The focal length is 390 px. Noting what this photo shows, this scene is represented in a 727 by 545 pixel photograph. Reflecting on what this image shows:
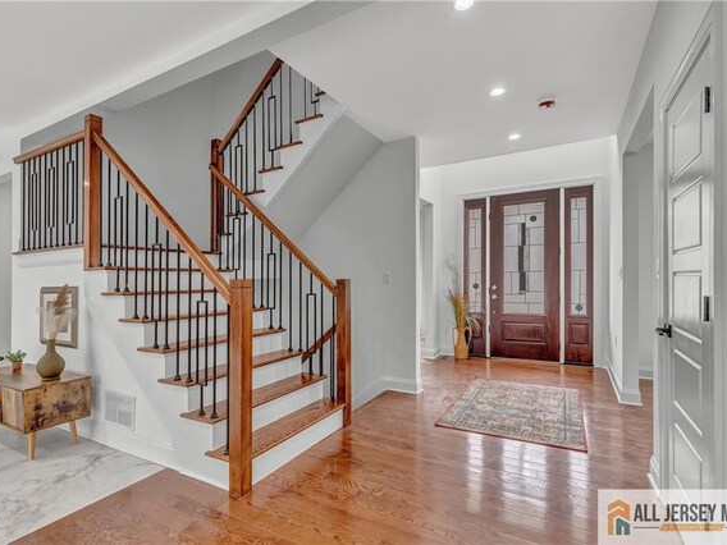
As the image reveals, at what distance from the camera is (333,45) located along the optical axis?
257 centimetres

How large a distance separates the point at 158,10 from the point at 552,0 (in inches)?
87.8

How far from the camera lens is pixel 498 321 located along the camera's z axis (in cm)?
595

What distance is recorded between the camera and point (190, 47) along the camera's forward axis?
2610 mm

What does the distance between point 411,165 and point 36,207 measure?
12.2 ft

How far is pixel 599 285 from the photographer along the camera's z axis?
5332 millimetres

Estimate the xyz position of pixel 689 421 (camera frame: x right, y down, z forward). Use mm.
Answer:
(1369, 628, 1691)

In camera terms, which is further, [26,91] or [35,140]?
[35,140]

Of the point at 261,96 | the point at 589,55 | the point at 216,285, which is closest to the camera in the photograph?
the point at 216,285

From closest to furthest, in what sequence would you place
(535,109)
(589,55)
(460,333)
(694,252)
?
(694,252), (589,55), (535,109), (460,333)

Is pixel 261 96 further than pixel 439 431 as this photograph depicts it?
Yes

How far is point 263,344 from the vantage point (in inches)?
131

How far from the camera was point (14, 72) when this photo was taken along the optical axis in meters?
2.86

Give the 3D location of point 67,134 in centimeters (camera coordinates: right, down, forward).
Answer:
(-282, -131, 364)

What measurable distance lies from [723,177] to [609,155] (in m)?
4.32

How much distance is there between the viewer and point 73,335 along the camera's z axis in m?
3.06

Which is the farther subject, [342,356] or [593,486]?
[342,356]

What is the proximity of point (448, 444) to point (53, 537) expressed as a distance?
2.34 m

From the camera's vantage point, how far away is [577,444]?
285 cm

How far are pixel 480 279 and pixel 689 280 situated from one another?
4.42 meters

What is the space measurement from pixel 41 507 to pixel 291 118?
3.80m

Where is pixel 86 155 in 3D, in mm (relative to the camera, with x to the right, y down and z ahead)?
(-2139, -903, 2956)

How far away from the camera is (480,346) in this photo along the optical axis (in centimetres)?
605
